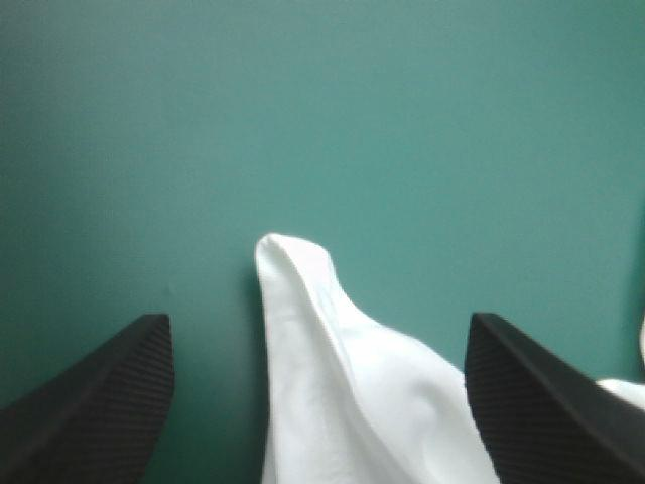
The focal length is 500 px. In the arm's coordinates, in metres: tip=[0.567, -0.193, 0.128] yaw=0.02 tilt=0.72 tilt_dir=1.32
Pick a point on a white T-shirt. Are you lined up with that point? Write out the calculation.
White T-shirt: pixel (333, 393)
Spot straight below the gripper: (295, 358)
Gap right in the image ~ 0.012 m
Gap up in the image ~ -0.010 m
Image right, in the arm's axes = (cos(yaw), sin(yaw)) = (cos(0.02), sin(0.02)) = (1.000, 0.020)
Image up, in the arm's axes = (-sin(yaw), cos(yaw)) = (-0.020, 1.000)
Move = gap right * image right + gap up * image up = 0.012 * (1.000, 0.020) + (-0.010) * (-0.020, 1.000) = (0.012, -0.010) m
Target = tip + move = (0.567, -0.193) + (0.012, -0.010) = (0.579, -0.203) m
Length of the move = sqrt(0.012**2 + (-0.010)**2) = 0.016 m
Lined up (within 0.02 m)? 0.016 < 0.02, so yes
